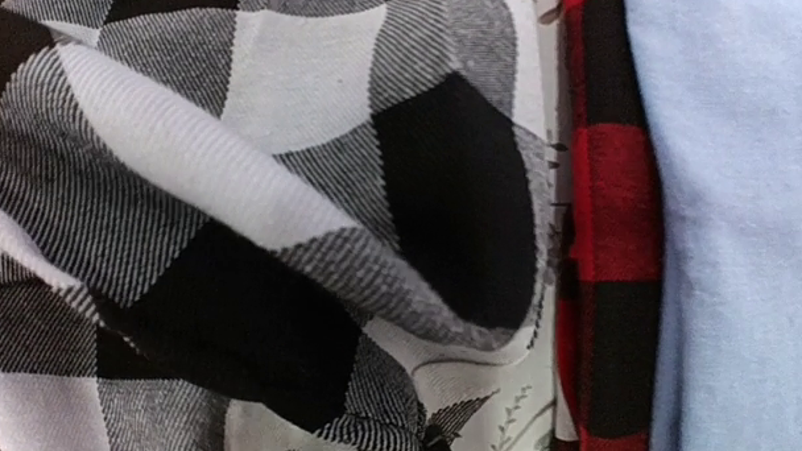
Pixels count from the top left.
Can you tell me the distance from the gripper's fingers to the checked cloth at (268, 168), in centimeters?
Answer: 7.1
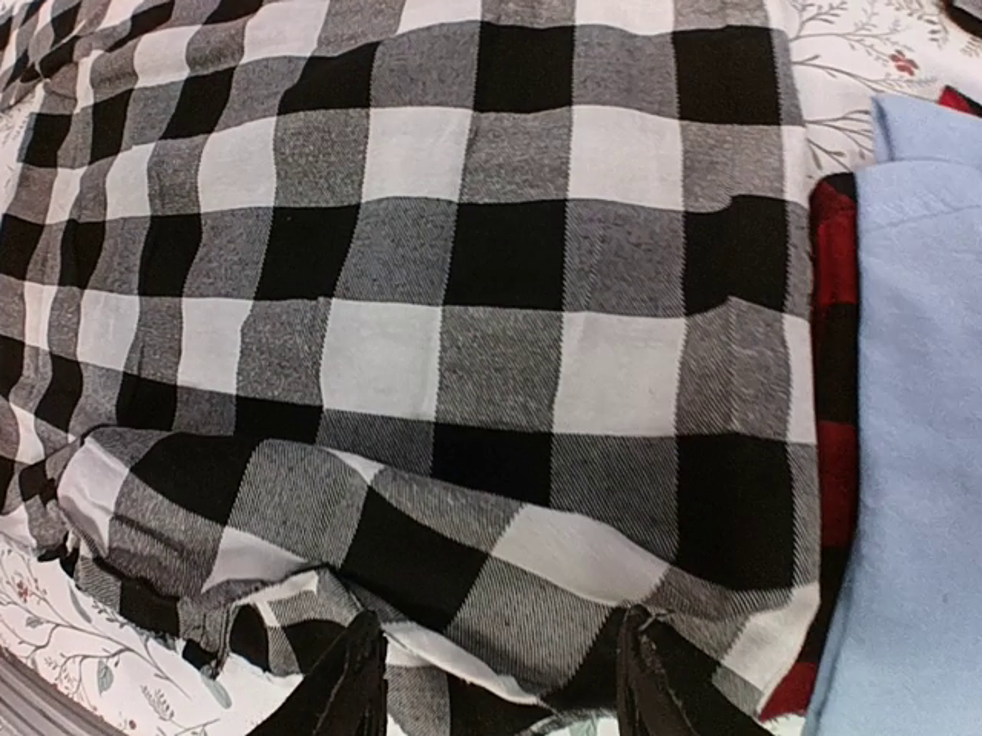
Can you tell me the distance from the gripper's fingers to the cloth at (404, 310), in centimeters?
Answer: 11.3
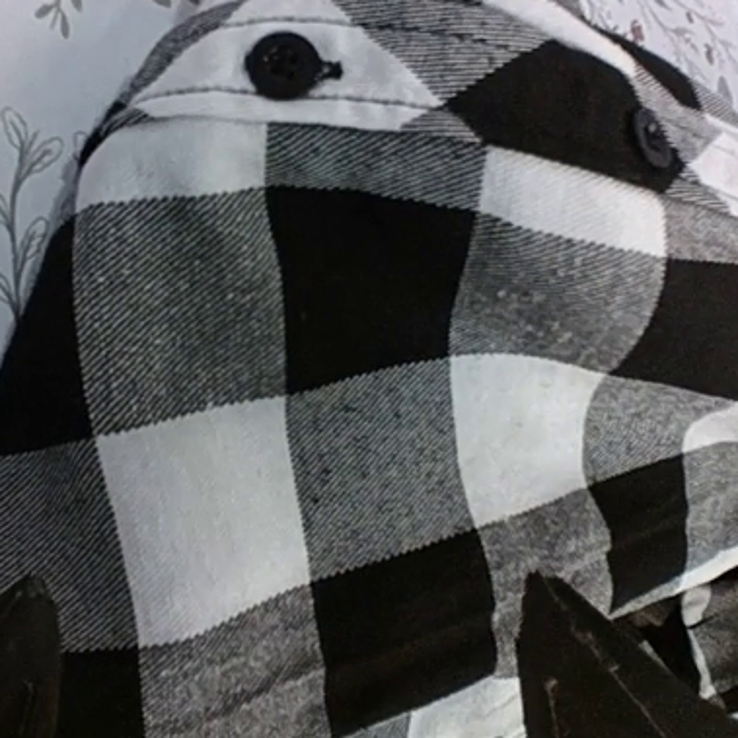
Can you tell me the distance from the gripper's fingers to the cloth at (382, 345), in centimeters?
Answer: 5.3
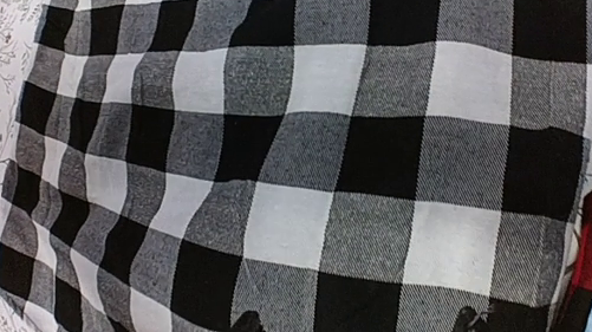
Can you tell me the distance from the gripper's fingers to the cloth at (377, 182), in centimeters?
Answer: 9.2
